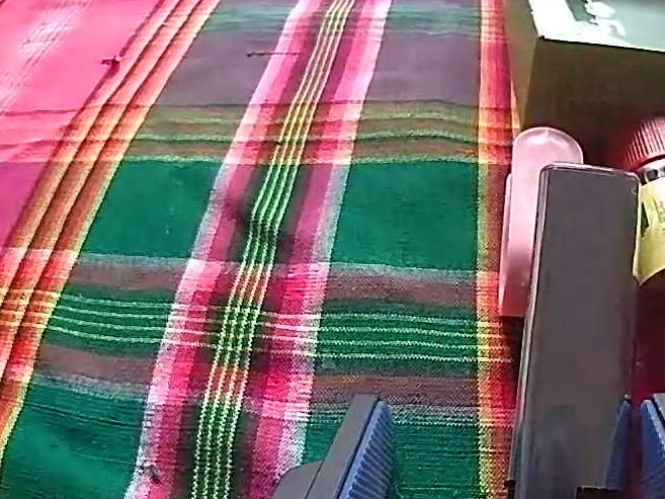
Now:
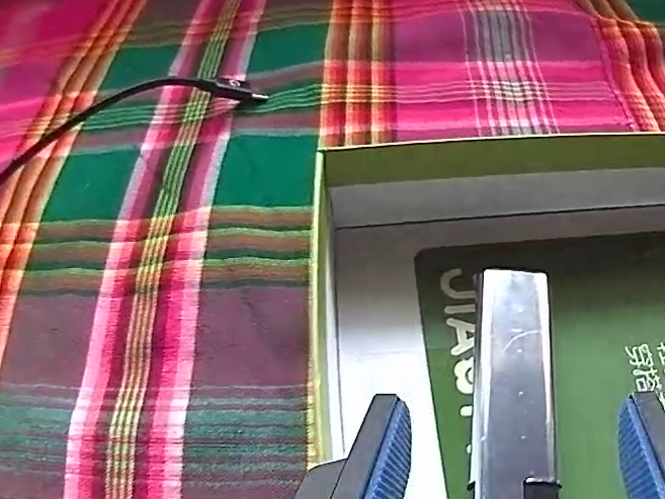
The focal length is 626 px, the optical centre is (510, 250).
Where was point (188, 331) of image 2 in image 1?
out of view
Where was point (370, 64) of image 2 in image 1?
out of view
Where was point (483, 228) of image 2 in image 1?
out of view
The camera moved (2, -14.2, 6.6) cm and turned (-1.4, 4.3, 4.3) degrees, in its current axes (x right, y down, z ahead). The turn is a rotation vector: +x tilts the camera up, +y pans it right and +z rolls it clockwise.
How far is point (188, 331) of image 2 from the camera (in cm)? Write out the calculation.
In image 1: out of view, so can't triangulate
Depth ~ 17.3 cm
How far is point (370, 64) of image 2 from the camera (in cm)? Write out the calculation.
In image 1: out of view, so can't triangulate
Depth ~ 25.8 cm
